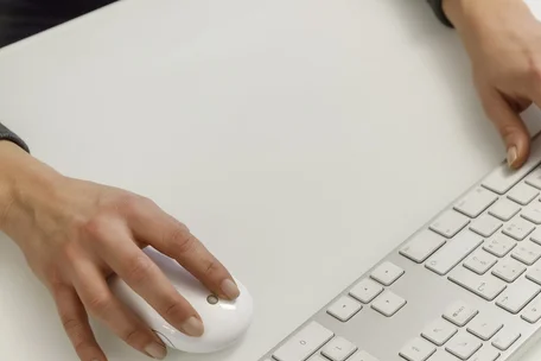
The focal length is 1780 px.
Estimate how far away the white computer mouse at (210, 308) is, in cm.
103.5
